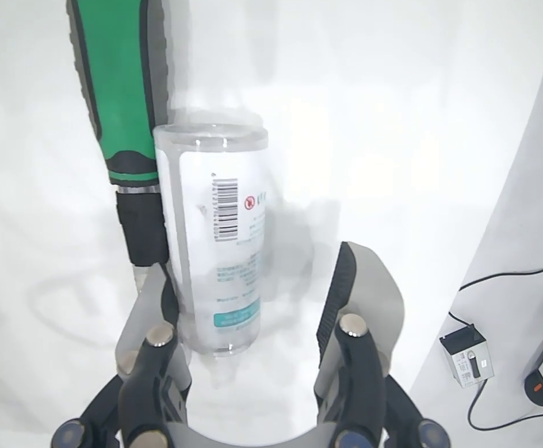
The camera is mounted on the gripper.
| point-to-point distance the spot at pixel [145, 9]–the screwdriver near [115, 61] | 17 millimeters |
| the screwdriver near [115, 61] range from camera | 82 millimeters |
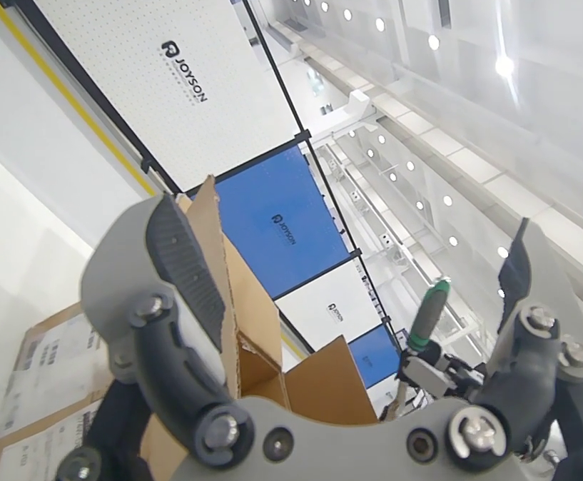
| point-to-point distance the spot at pixel [380, 354]–the box near [262, 335] | 4211 millimeters |
| the spot at pixel [162, 134] range from camera | 2380 millimeters |
